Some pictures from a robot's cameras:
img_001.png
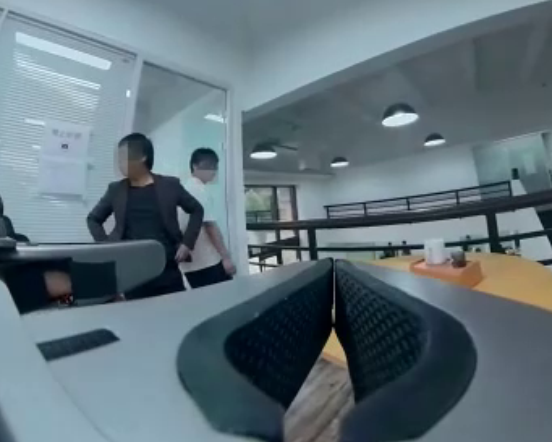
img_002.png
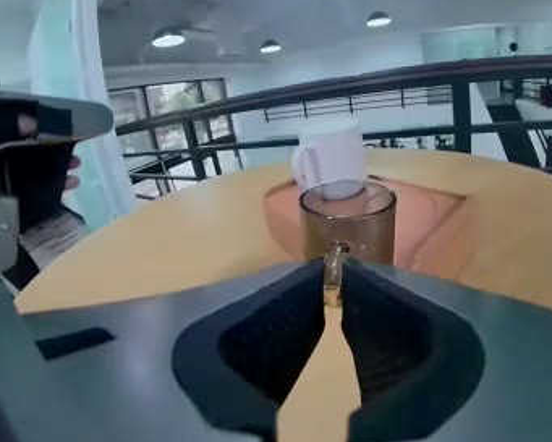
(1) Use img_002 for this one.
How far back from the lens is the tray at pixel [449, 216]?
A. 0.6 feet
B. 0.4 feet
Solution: A.
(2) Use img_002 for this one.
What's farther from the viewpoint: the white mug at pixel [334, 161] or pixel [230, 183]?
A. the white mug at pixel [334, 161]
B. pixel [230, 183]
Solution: B.
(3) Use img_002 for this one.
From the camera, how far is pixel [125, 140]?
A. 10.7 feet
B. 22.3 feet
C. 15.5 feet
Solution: C.
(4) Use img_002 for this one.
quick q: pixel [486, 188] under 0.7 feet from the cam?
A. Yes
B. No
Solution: B.
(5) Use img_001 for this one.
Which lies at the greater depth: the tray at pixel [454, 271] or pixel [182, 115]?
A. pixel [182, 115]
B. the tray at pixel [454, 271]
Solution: A.
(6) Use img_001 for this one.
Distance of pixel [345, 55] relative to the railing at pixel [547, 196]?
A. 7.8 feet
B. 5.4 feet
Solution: B.
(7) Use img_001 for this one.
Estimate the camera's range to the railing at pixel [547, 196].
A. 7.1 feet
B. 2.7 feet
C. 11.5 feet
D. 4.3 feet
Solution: B.
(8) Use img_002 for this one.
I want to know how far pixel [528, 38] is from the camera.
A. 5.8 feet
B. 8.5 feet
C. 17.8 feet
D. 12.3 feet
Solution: B.
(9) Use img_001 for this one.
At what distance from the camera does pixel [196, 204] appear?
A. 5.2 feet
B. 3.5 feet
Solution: A.
